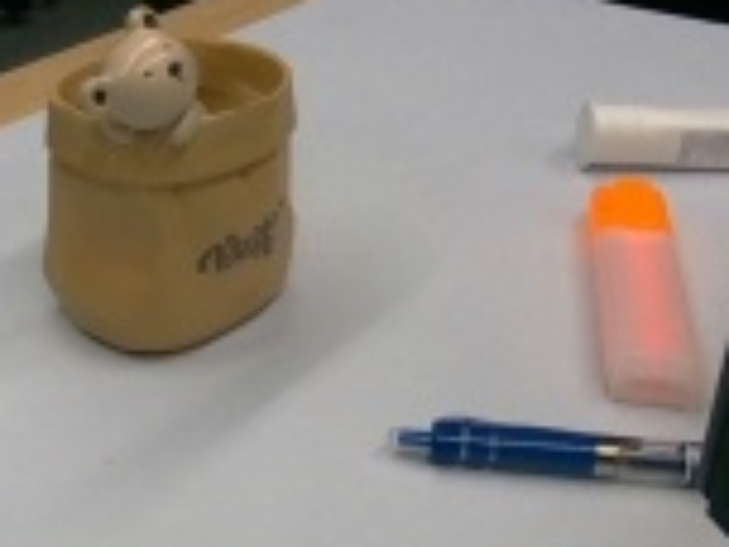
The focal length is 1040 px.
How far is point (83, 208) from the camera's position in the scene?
12.30 inches

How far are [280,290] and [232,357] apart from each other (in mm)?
37

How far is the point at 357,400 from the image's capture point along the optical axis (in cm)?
31.8

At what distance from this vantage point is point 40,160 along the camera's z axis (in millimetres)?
452

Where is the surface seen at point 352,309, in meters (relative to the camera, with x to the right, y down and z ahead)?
(-0.005, 0.012, 0.361)

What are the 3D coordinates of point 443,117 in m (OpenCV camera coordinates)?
(0.034, -0.071, 0.503)

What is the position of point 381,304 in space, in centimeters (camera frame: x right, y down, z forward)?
(0.4, 1.1, 36.4)

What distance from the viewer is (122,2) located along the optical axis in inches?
105.20

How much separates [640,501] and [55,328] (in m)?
0.188

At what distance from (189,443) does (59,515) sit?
0.146ft

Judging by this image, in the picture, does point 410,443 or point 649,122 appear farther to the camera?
point 649,122

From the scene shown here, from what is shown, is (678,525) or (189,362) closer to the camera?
(678,525)

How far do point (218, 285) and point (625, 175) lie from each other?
202 mm

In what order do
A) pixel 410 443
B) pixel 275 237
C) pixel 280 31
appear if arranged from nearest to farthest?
pixel 410 443 → pixel 275 237 → pixel 280 31

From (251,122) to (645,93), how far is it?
10.66 inches

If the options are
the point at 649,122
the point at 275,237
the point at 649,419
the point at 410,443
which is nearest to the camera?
the point at 410,443

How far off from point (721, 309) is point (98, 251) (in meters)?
0.206

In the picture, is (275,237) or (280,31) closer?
(275,237)

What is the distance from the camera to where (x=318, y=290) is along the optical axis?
1.214 ft

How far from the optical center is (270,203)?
0.332 m

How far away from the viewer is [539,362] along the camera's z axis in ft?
1.115

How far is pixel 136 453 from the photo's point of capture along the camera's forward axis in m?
0.291

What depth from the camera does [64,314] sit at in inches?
13.75
